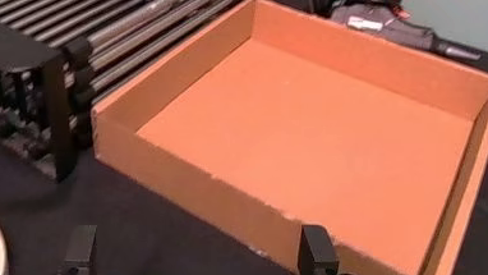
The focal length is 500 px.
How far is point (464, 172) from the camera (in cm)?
30.5
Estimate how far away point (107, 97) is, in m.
0.31
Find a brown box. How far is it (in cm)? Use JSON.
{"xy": [285, 119], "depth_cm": 36.0}
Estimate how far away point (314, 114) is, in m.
0.37
